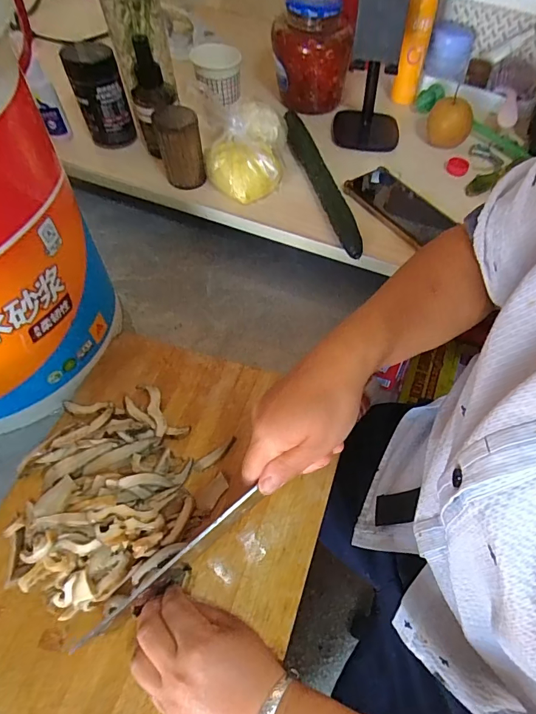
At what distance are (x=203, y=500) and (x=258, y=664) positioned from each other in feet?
0.503

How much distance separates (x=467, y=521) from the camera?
0.214m

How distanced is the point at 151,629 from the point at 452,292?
345 millimetres

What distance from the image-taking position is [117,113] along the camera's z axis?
2.154 feet

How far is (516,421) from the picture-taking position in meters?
0.198

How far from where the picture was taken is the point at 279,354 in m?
0.519

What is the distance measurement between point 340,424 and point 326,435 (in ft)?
0.040

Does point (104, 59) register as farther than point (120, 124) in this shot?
No

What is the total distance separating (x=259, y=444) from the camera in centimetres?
28.4

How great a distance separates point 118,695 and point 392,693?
10.01 inches

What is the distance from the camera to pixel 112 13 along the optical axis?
605 millimetres

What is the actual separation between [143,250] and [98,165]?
138 millimetres

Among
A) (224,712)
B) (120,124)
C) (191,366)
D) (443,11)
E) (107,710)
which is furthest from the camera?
(443,11)

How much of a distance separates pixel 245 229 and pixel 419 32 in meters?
0.432

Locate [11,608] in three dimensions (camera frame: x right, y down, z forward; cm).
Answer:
(-20.8, 21.3, 35.7)

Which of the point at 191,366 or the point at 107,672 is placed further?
the point at 191,366

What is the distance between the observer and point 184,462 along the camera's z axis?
0.421 metres

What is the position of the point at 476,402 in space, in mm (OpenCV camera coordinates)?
(134, 31, 243)

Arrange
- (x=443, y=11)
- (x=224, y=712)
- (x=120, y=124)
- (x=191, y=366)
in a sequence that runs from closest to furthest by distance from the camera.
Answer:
(x=224, y=712), (x=191, y=366), (x=120, y=124), (x=443, y=11)

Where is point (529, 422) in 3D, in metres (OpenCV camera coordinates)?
(0.138, 0.036, 0.195)

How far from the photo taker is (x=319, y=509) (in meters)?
0.384

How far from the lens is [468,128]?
25.68 inches

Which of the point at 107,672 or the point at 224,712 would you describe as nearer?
the point at 224,712
